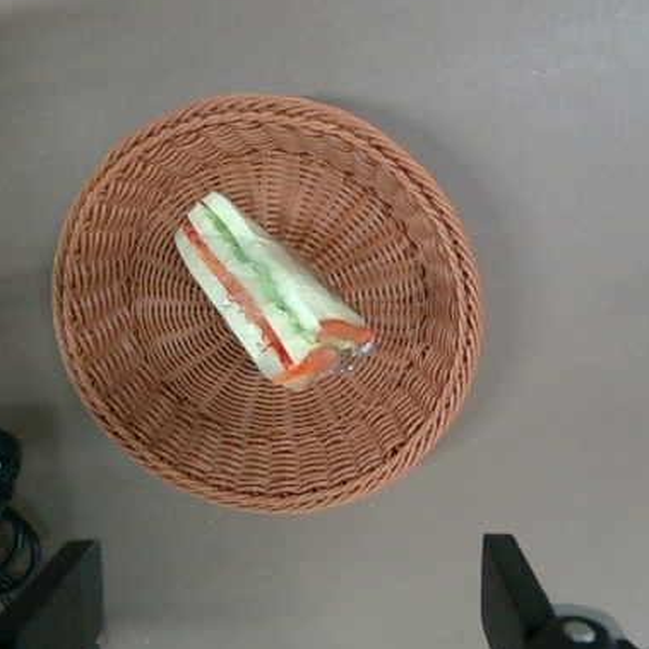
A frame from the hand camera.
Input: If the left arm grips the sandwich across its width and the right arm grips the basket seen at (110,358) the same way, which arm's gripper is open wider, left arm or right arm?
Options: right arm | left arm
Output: right arm
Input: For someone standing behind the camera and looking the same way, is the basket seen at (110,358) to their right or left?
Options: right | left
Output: left
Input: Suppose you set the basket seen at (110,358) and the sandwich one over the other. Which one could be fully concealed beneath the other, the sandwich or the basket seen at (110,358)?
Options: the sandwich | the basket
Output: the sandwich
